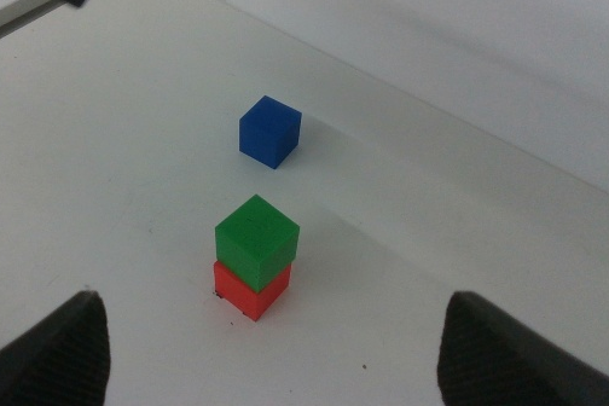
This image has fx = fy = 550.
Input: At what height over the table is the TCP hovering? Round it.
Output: 14 inches.
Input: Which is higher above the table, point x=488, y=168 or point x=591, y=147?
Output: Point x=591, y=147.
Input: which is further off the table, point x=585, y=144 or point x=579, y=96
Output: Point x=579, y=96.
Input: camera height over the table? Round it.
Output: 19 inches.
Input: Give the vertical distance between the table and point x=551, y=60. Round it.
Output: 5 inches.
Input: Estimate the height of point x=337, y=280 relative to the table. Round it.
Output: 0 inches.
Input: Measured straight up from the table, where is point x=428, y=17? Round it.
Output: 4 inches.
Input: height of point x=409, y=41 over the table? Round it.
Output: 3 inches.
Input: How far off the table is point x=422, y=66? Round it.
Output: 2 inches.
